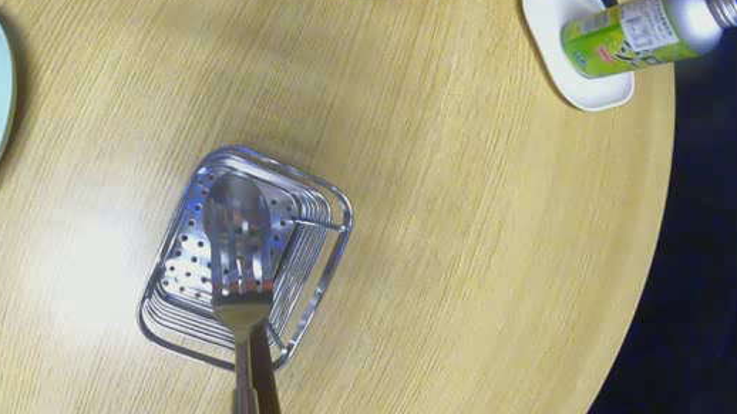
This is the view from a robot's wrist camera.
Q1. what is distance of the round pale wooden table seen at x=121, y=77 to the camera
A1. 257 millimeters

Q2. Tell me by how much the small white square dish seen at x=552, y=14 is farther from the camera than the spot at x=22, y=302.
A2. 146 millimeters

